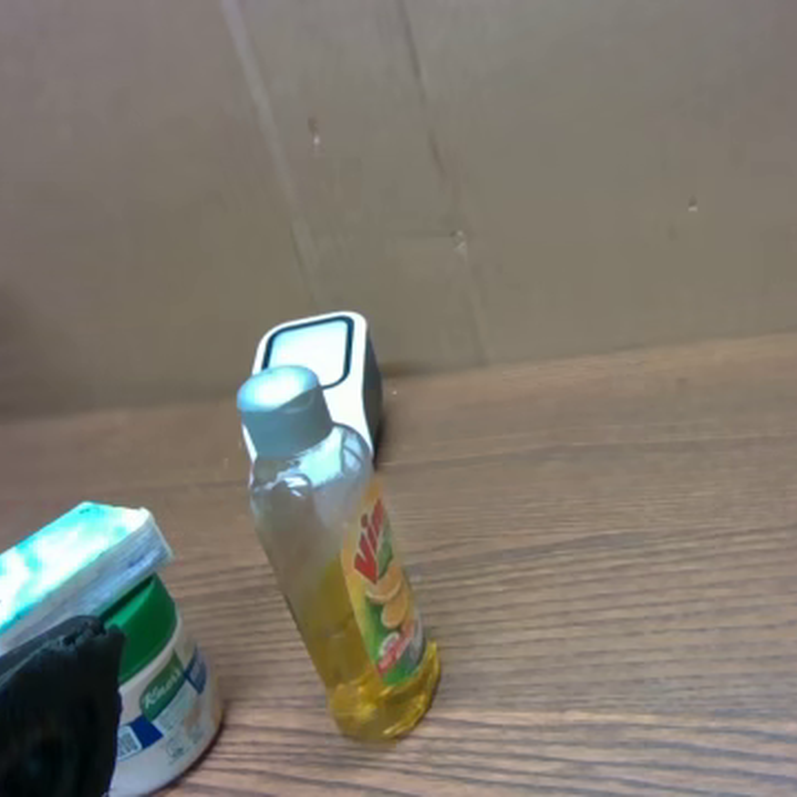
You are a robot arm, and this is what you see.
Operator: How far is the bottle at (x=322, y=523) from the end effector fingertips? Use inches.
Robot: The gap is 7.2 inches.
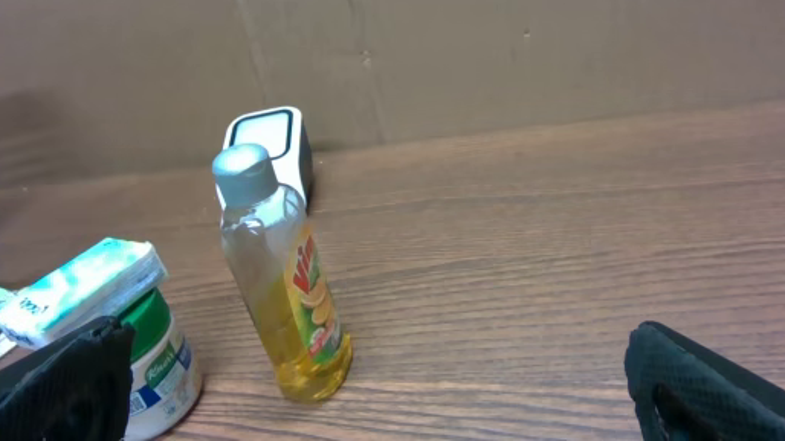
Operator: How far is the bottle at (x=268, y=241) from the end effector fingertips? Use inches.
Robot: The gap is 7.1 inches.
